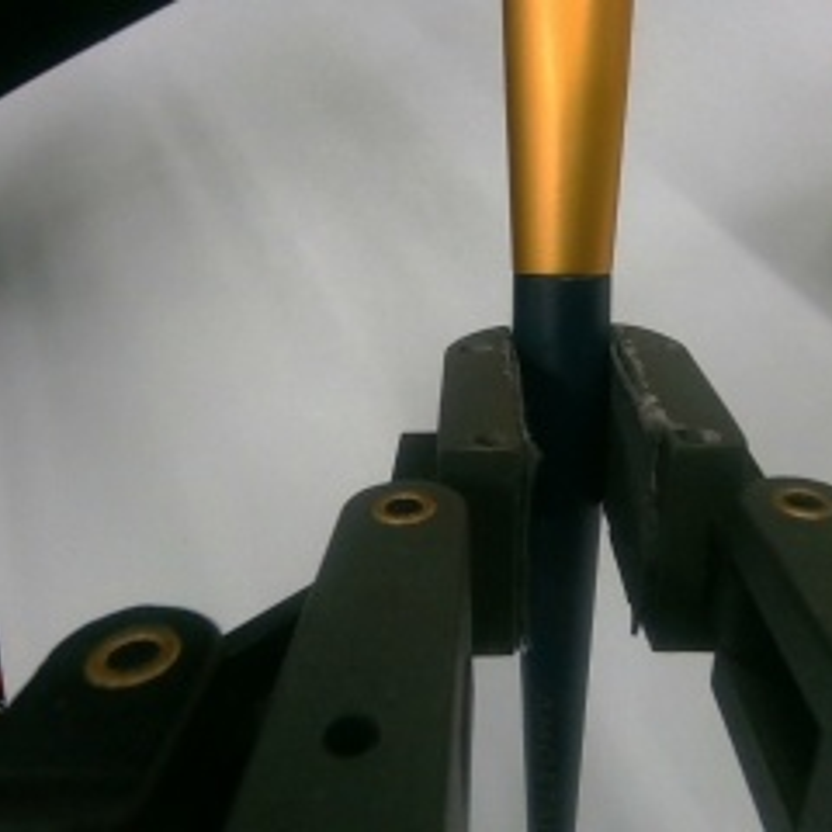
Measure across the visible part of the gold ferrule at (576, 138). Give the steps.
Physical size ≈ 1.2 cm
Edge pixels: (511, 138), (622, 138)
Size in pixels = 622 - 511 = 111 px
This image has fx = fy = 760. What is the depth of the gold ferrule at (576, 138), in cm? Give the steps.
Depth = focal length · physical size / size in pixels = 760 · 1.2 / 111 = 8.2 cm
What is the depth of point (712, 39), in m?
0.309
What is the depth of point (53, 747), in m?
0.050
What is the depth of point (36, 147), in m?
0.405
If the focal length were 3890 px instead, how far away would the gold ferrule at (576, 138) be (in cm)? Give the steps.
Depth = focal length · physical size / size in pixels = 3890 · 1.2 / 111 = 42.1 cm
